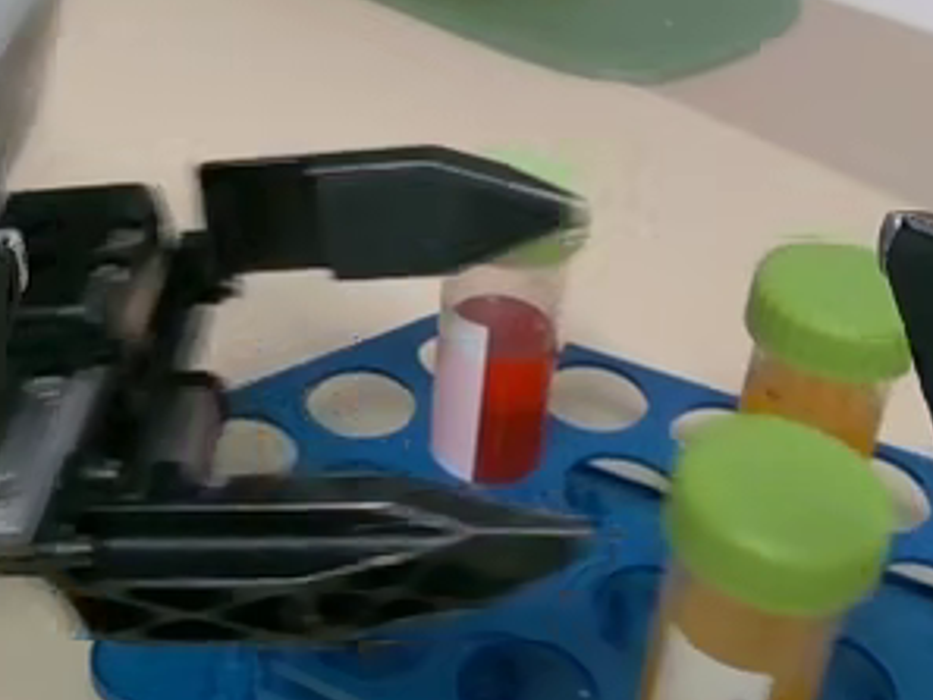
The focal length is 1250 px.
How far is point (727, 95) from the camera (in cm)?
58.9
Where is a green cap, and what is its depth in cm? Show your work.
Position in the image: (780, 516)
Edges: (741, 596), (822, 433)
Size in the image = √((822 − 741)² + (596 − 433)²) = 182 px
Physical size ≈ 2.8 cm
Distance from the camera = focal length × physical size ÷ size in the image = 1250 × 2.8 ÷ 182 = 19.2 cm
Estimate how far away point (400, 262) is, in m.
0.26
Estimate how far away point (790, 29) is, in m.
0.67
